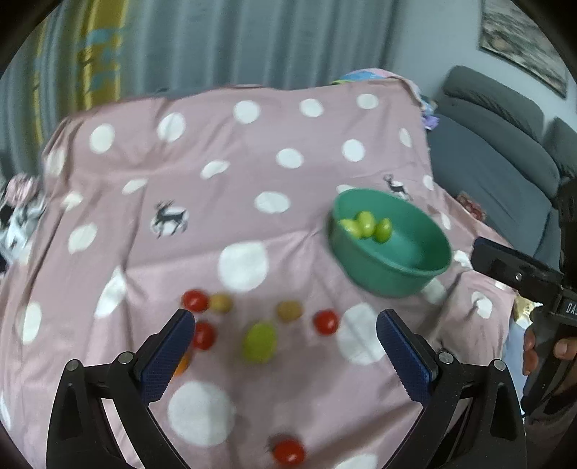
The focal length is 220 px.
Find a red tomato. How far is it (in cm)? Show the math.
Position in the image: (325, 321)
Endpoints: (315, 327), (338, 316)
Span in the image = √((338 - 315)² + (327 - 316)²) = 25 px
Physical span ≈ 2.9 cm
Depth = focal length · physical span / span in the image = 220 · 2.9 / 25 = 25.5 cm
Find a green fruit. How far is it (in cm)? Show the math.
Position in the image: (365, 219)
Endpoints: (362, 211), (371, 236)
Span in the image = √((371 - 362)² + (236 - 211)²) = 27 px
Physical span ≈ 4.7 cm
Depth = focal length · physical span / span in the image = 220 · 4.7 / 27 = 38.3 cm
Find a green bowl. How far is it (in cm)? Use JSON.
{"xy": [397, 267], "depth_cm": 23.1}
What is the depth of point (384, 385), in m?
0.192
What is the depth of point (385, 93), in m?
0.552
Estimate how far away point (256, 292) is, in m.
0.280
